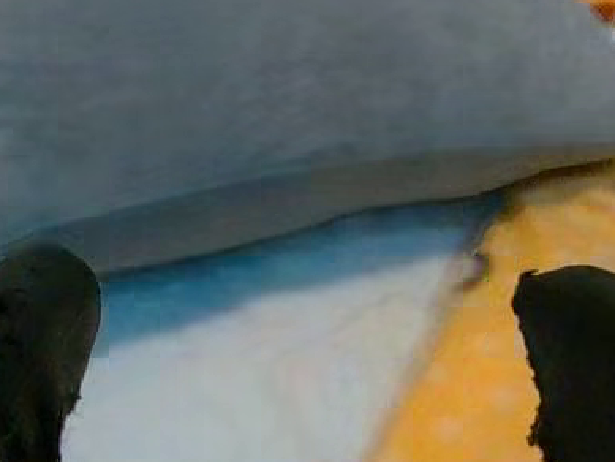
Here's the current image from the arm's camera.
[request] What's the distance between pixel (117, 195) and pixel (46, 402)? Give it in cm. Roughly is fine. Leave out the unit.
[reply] 19
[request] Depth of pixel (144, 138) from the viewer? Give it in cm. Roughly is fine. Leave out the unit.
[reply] 25
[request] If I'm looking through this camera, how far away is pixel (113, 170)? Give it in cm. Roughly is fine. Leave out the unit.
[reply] 25
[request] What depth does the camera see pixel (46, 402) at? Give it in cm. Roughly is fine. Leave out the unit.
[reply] 7
